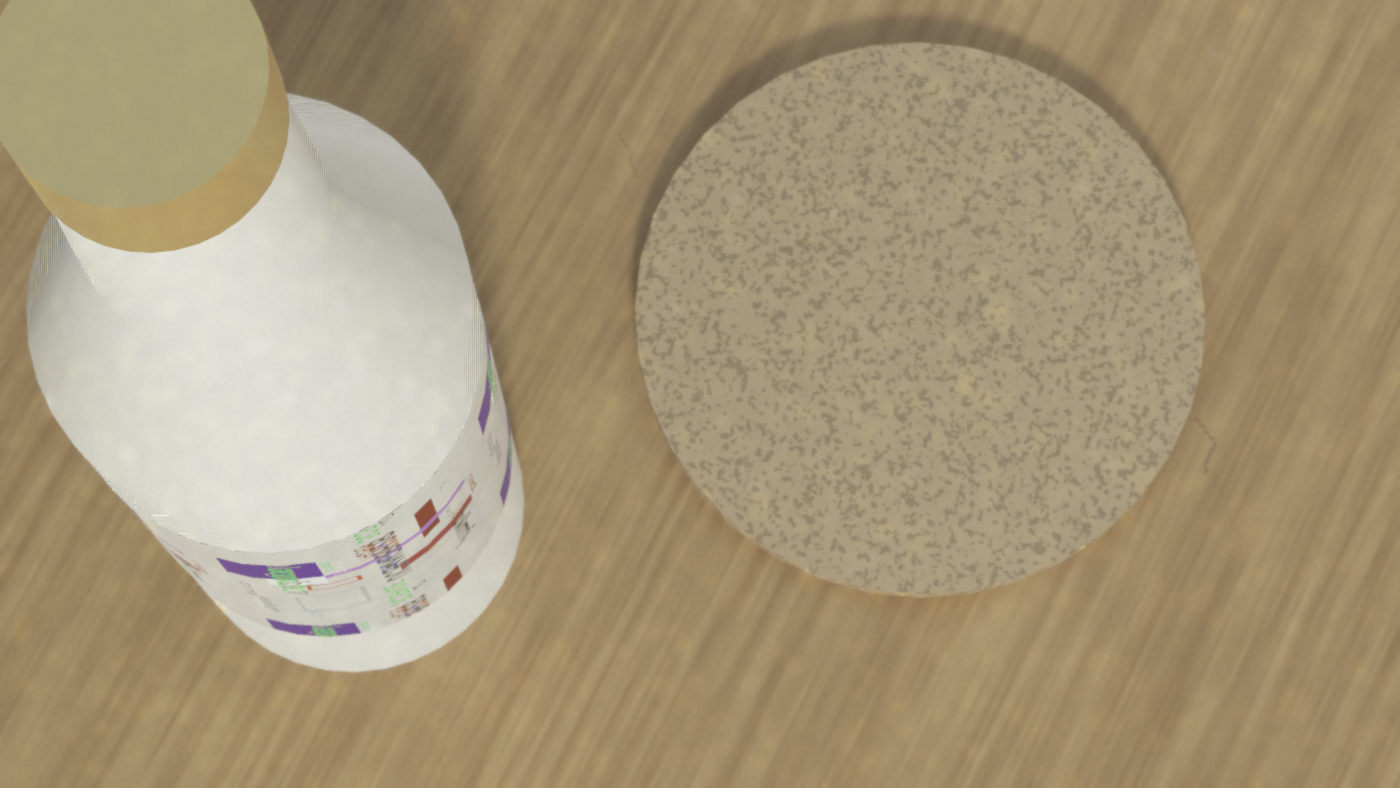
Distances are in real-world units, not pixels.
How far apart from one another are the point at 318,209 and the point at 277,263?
0.033 ft

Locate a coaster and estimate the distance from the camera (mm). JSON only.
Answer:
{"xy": [919, 319], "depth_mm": 553}

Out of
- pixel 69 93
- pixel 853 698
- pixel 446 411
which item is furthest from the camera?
pixel 853 698

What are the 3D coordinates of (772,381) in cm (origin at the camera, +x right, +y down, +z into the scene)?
(1.3, -0.2, 55.0)

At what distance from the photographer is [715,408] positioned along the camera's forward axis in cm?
54.9

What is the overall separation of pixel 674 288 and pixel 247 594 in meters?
0.117

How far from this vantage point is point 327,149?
1.257 feet

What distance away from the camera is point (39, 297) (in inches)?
15.85

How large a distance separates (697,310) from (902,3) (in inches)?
2.81

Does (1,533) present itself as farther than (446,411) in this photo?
Yes

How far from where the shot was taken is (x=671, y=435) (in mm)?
547

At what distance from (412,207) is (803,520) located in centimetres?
15.9

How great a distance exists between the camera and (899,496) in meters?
0.545

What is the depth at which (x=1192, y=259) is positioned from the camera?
0.555 m

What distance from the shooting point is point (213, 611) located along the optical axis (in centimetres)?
54.4

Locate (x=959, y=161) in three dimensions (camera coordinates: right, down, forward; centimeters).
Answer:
(4.7, -4.2, 56.0)

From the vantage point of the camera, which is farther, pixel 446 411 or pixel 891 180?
pixel 891 180

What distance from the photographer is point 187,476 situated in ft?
1.309
